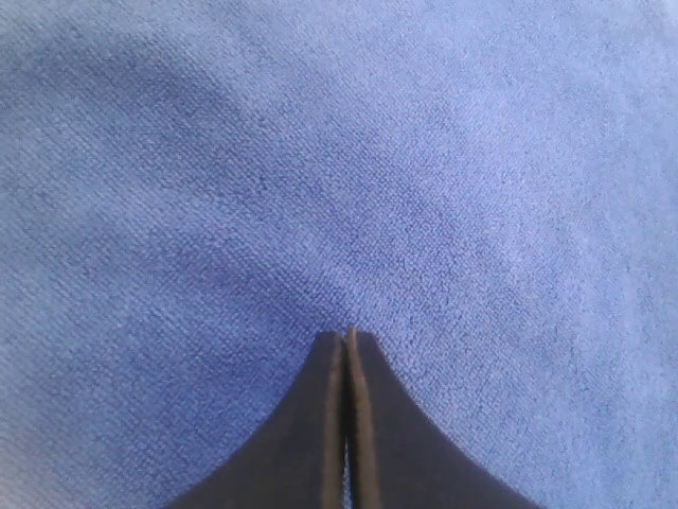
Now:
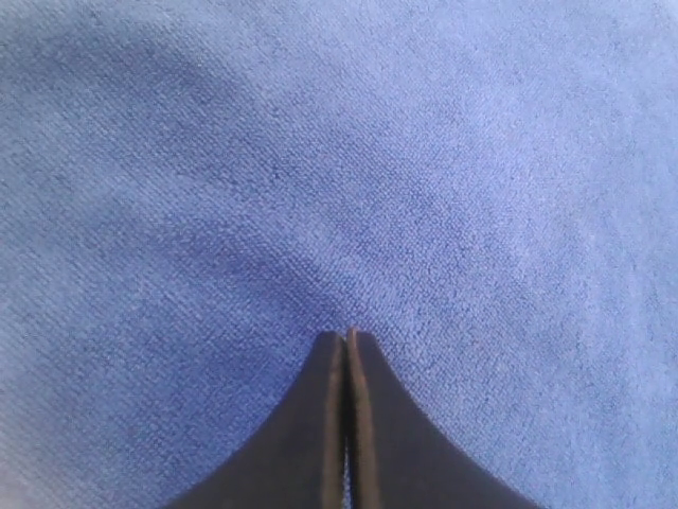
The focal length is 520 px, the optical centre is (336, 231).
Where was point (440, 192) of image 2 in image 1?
[430, 199]
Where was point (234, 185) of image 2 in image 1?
[221, 197]
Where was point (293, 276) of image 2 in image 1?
[282, 288]
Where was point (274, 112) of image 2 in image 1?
[261, 122]
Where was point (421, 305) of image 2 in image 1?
[413, 314]
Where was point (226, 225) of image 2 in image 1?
[212, 238]
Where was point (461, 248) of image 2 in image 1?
[452, 255]
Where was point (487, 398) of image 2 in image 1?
[481, 405]
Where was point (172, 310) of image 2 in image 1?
[158, 326]
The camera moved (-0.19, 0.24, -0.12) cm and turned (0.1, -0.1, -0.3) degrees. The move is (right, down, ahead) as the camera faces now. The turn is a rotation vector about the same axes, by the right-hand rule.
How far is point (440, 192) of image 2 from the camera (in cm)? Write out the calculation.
Same point in image 1: (430, 199)
Lens distortion: small
With the camera's turn undone = (430, 199) rotated by (-0.1, 0.1, 0.3) degrees = (431, 200)
Shift in x = 431 - 440 = -9 px, too small to triangulate
Estimated depth ≈ 13.9 cm
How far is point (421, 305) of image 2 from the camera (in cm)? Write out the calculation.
Same point in image 1: (413, 314)
Lens distortion: small
With the camera's turn undone = (413, 314) rotated by (-0.1, 0.1, 0.3) degrees = (414, 315)
Shift in y = 315 - 305 = 10 px
Pixels from centre = 315 - 231 = 84 px
Depth = (focal length · move down - pixels from centre · move ahead) / shift = (520 · 0.24 - 84 · (-0.12)) / 10 = (124.8 - (-10.08)) / 10 = 134.88 / 10 = 13.5 cm
